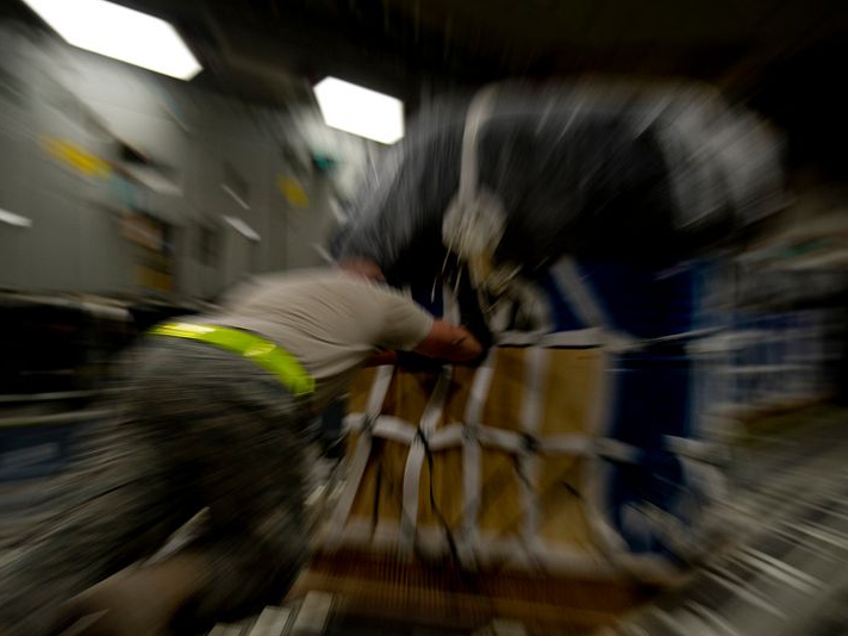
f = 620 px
> Check whether the distance from the camera to the white cargo strap at column 502, row 441 is below 1 m. True or false?
false
> At what distance from the camera does the camouflage pants appear?
1.37 m
> Next: the tan t-shirt or the cargo net at column 517, row 468, which is closer to the camera?
the tan t-shirt
> Tell me if pixel column 366, row 523 is nearer to the camera than 0.93 m. True or false?
false
> what is distance of the yellow reflective belt to the camera
1.43 m
> For the log: distance between the yellow reflective belt at column 245, row 350 and the camouflage pants at column 167, row 482?
0.34 m
> Where along the depth axis is pixel column 145, row 446, counting from the camera?
1.36 m
> Depth estimate for pixel column 153, row 480, please.
1.36 m
